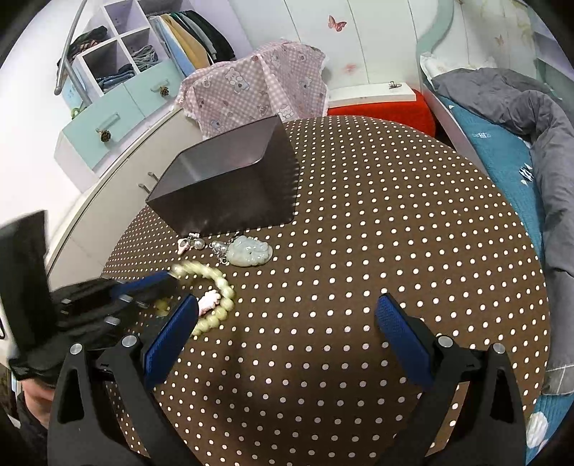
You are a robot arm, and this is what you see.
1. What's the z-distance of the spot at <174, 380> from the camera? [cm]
About 13.5cm.
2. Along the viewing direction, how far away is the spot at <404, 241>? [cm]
About 14.7cm.
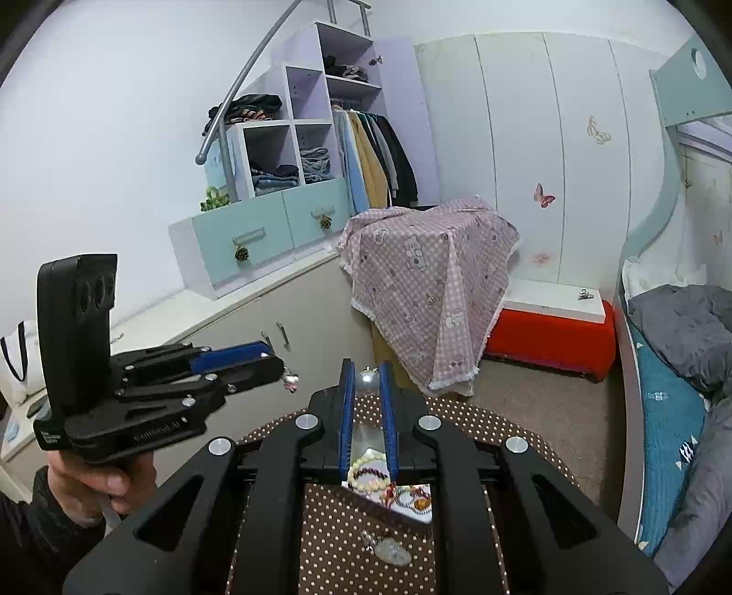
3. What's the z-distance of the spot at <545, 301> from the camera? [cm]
About 120.3cm.
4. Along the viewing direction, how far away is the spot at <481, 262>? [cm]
About 114.3cm.
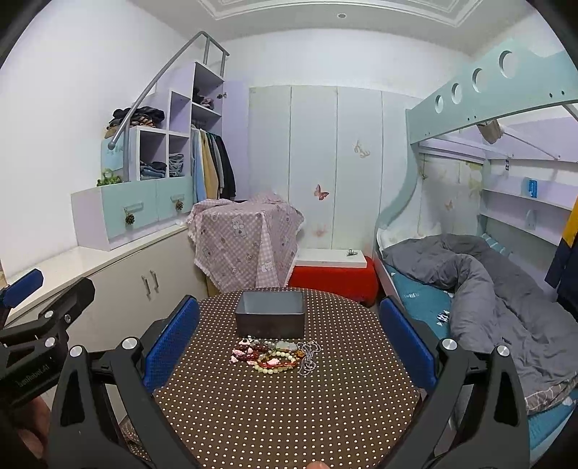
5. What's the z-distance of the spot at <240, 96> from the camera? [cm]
About 163.3cm.
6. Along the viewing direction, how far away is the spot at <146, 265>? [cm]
About 88.3cm.
